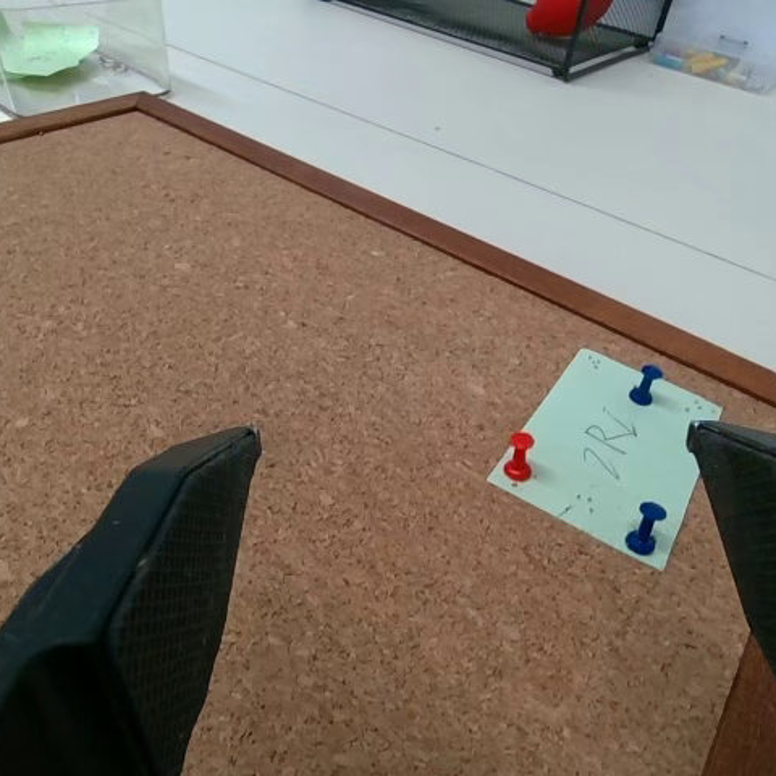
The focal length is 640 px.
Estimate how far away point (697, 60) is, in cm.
58.3
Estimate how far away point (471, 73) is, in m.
0.498
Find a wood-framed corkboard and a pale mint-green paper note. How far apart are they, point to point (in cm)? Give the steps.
Wood-framed corkboard: at (228, 404), depth ≈ 18.3 cm
Pale mint-green paper note: at (605, 459), depth ≈ 18.5 cm
Offset across the image ≈ 11.0 cm
Depth offset = 18.5 - 18.3 = 0.2 cm
Total distance = √(offset across the image² + depth offset²) = √(11.0² + 0.2²) = 11.0 cm
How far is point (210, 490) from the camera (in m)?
0.081
